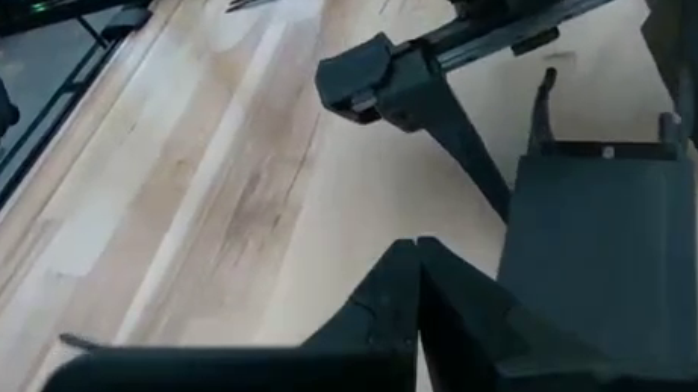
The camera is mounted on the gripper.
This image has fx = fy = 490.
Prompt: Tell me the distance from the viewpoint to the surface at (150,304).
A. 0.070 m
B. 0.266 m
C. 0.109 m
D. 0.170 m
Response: B

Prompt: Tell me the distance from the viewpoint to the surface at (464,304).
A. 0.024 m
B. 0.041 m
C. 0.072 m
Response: C

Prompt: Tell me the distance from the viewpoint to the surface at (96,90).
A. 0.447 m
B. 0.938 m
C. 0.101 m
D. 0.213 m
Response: A

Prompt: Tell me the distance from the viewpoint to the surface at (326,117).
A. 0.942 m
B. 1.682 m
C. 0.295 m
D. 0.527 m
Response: C

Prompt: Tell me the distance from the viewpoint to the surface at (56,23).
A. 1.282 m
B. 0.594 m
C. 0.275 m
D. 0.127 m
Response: B

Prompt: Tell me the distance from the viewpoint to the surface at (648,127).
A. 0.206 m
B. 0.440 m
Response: A

